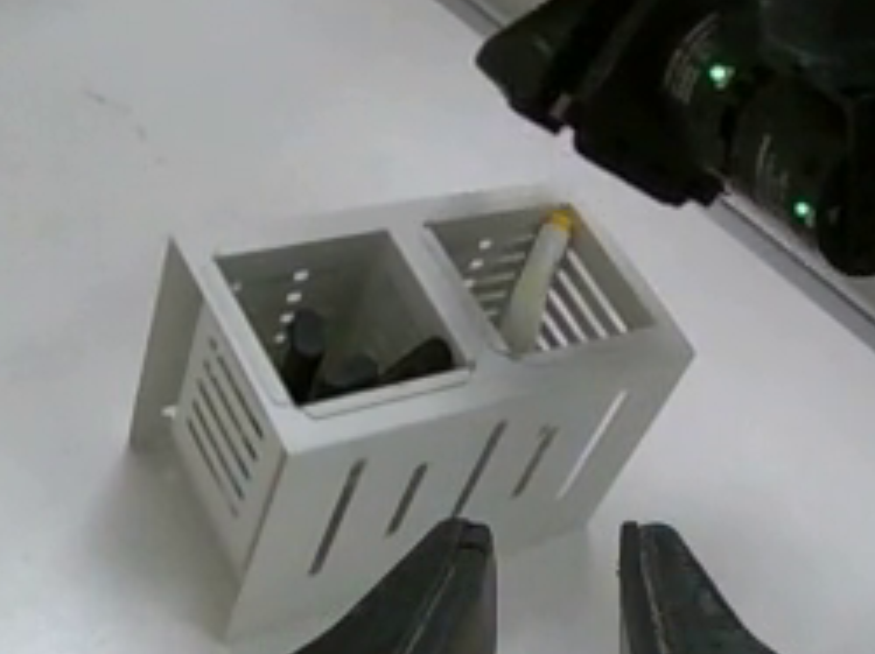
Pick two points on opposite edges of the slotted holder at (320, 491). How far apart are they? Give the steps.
Physical size ≈ 21.1 cm
Opposite edges: (169, 453), (650, 291)
Apparent size = √((650 − 169)² + (453 − 291)²) = 508 px
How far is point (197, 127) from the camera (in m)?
0.739
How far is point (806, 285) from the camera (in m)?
0.872
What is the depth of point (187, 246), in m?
0.506
